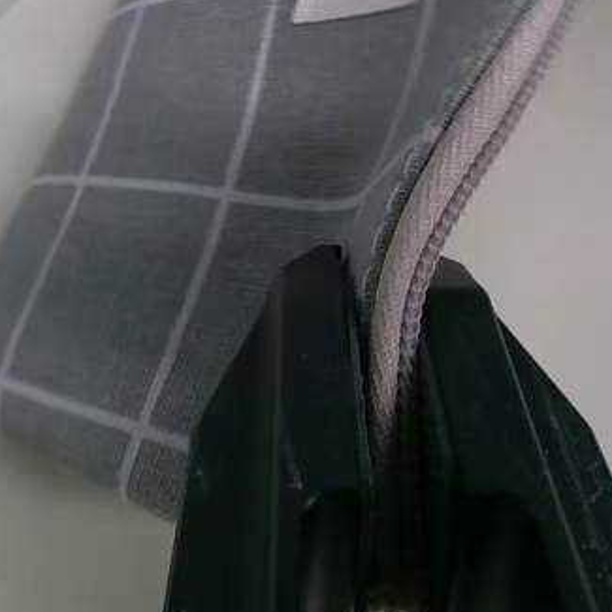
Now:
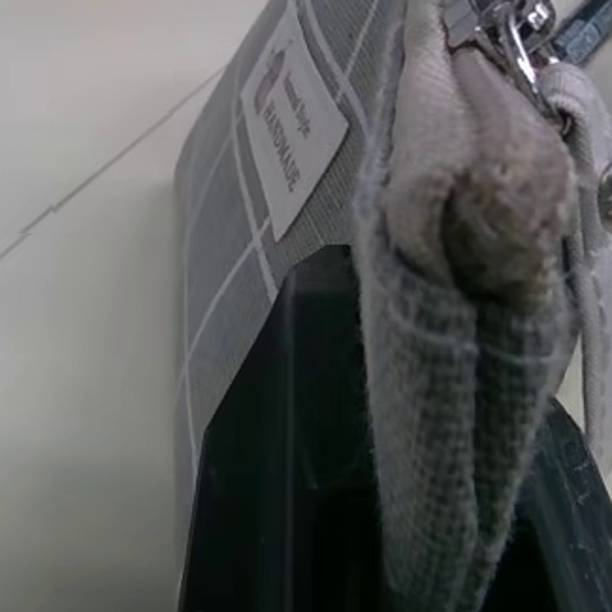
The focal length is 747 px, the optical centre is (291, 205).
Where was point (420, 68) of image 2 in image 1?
moved
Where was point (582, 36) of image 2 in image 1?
out of view
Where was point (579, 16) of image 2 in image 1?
out of view
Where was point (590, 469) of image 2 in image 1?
on the gripper
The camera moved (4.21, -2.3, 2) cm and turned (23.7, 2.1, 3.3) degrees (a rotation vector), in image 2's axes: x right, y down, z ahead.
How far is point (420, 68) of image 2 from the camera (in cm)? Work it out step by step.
Same point in image 1: it moved, so can't triangulate
Estimated depth: about 7.5 cm
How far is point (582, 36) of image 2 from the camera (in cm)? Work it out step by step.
Same point in image 1: out of view, so can't triangulate
Estimated depth: about 28.3 cm
